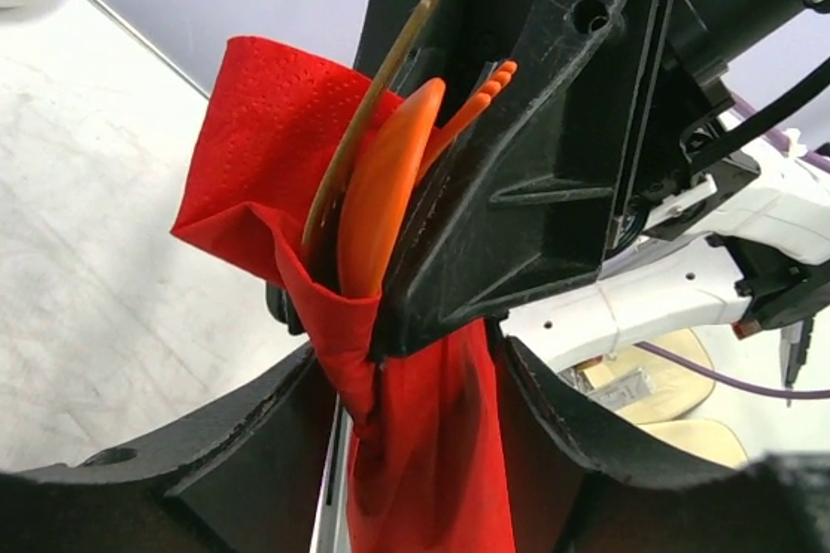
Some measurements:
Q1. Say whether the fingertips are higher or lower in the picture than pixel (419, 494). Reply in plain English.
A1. The fingertips are higher in the picture.

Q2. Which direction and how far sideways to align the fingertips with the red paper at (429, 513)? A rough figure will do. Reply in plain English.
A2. Measured sideways from the fingers, the position of the red paper is 4 mm to the right.

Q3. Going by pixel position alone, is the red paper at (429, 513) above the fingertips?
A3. No.

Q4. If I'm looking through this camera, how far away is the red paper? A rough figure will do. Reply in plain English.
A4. The depth at the red paper is 133 mm.

